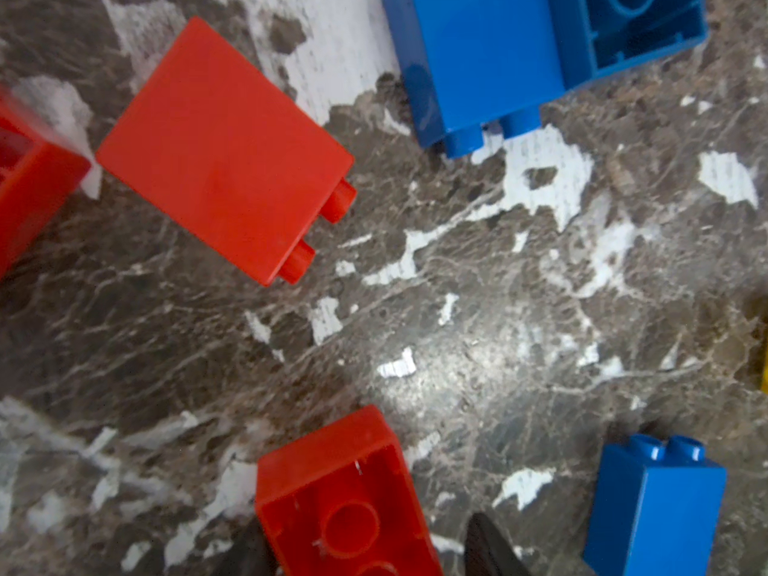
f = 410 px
Suppose a sheet of paper hides the photo's right half. Would most of the blue lego located at (662, 487) be hidden?
Yes.
If the red lego located at (340, 514) tows the blue lego located at (662, 487) behind it, which way is the pair heading in the image, right or left?
Left.
